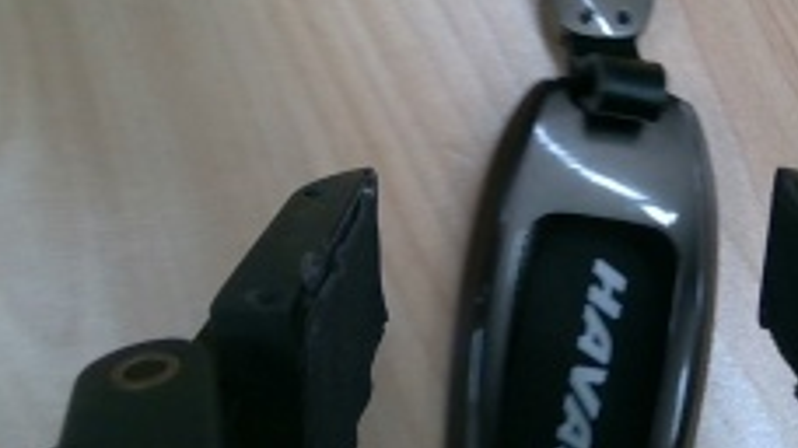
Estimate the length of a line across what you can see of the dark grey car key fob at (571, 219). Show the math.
True size: about 3.8 cm
Opposite edges: (480, 210), (713, 234)
Apparent size = sqrt((713 - 480)^2 + (234 - 210)^2) = 234 px
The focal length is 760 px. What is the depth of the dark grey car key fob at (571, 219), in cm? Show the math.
Distance from the camera = focal length * true size / apparent size = 760 * 3.8 / 234 = 12.3 cm
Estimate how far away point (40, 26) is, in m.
0.139
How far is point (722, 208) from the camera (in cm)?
14.1
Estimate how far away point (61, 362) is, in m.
0.131
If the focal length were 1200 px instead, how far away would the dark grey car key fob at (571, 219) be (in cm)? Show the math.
Distance from the camera = focal length * true size / apparent size = 1200 * 3.8 / 234 = 19.5 cm
